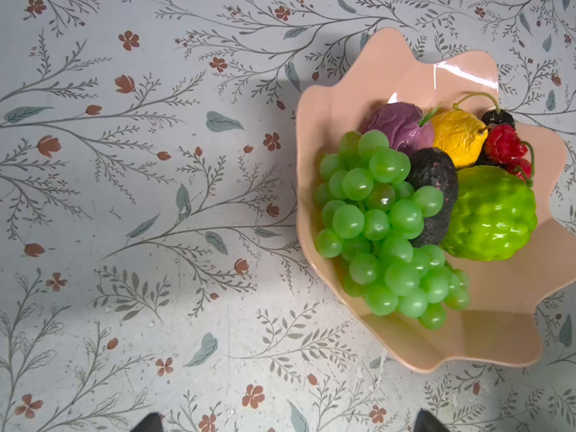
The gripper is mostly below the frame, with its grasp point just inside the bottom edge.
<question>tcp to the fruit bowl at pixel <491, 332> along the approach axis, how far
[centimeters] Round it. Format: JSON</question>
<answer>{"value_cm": 11}</answer>
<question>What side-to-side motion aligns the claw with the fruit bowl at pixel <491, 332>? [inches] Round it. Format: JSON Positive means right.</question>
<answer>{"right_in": 6}</answer>
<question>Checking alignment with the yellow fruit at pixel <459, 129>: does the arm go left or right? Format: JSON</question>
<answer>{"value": "right"}</answer>
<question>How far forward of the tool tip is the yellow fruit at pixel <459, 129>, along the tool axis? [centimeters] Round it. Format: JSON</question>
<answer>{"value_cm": 19}</answer>
